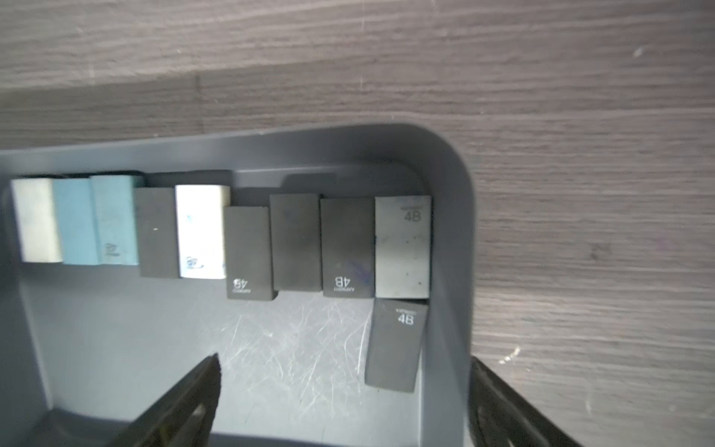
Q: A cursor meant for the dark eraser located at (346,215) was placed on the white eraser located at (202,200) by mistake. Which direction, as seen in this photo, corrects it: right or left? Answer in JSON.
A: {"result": "right"}
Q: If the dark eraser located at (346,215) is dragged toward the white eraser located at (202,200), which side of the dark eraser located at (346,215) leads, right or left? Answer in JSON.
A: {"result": "left"}
